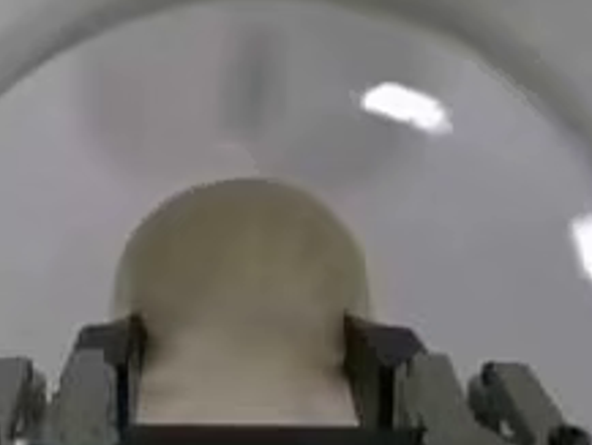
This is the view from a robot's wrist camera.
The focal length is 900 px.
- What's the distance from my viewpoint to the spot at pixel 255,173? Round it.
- Roughly 37 cm.
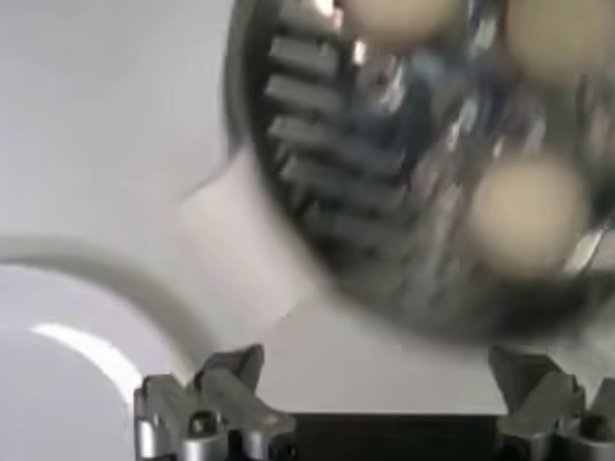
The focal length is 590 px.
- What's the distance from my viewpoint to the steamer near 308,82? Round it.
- Roughly 36 cm.
